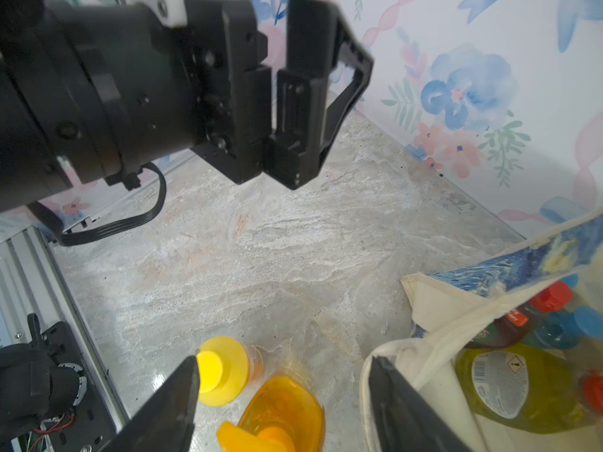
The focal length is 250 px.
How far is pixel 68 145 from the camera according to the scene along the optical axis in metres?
0.082

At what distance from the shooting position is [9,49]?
0.068m

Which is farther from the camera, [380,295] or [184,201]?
[184,201]

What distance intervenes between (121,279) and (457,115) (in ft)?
2.298

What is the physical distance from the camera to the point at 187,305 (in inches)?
17.22

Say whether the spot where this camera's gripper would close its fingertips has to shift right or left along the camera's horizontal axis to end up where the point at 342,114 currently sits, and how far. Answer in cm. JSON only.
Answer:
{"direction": "right", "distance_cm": 2.6}

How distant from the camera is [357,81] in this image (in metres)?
0.148

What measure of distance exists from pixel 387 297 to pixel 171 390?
440mm

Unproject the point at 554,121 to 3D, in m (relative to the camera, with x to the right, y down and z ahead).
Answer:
(0.394, -0.151, 0.413)

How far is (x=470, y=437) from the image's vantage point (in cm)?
37.4

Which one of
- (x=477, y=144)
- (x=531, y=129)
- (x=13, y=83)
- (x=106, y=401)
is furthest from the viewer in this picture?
(x=477, y=144)

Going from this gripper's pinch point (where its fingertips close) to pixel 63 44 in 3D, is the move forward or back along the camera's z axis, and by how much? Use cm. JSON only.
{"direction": "back", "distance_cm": 2.0}

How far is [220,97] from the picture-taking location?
0.328 feet

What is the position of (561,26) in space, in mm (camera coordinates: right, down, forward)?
(345, -247, 354)

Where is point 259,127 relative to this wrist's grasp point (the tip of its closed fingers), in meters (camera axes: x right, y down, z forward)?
(-0.015, -0.092, 0.016)

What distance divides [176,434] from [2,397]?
358 mm

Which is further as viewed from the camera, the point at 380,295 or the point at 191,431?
the point at 380,295

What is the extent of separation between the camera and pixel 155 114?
0.097 metres

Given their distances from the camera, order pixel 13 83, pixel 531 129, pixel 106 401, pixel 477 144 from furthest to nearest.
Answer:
pixel 477 144
pixel 531 129
pixel 106 401
pixel 13 83

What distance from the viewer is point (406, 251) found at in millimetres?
504

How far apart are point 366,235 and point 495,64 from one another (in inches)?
13.09

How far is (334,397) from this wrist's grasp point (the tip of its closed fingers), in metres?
0.362

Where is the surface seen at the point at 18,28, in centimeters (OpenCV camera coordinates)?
(-8.3, -5.4, 7.0)

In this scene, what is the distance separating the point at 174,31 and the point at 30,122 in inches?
2.25

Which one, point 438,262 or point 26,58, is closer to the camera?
point 26,58

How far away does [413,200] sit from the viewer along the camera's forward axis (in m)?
0.554

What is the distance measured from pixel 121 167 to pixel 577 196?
63.6cm
